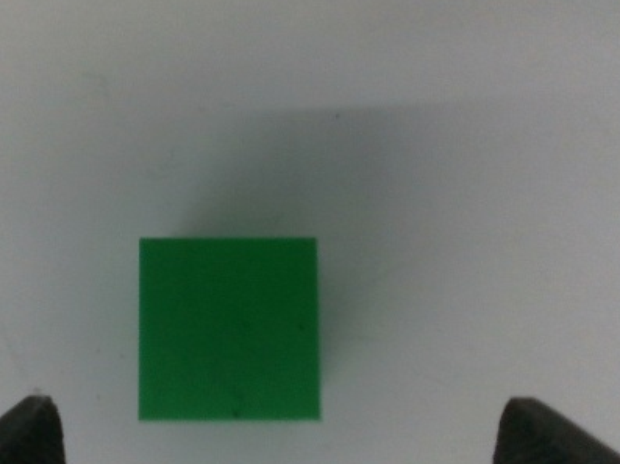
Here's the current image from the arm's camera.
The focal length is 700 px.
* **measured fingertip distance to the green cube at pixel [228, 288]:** 76 millimetres
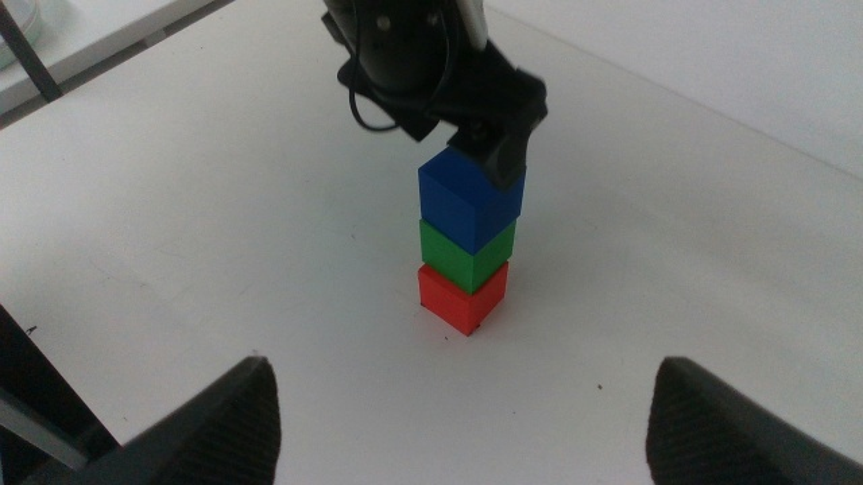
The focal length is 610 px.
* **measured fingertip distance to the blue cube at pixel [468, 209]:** 254 millimetres
